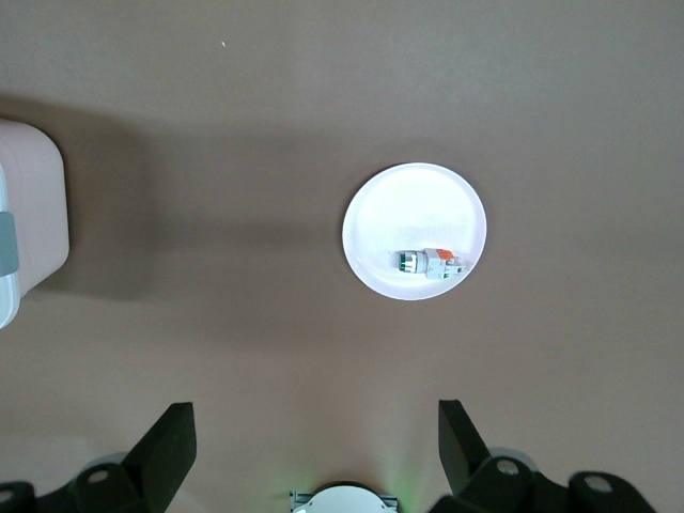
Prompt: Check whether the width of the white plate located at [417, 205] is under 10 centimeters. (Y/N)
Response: N

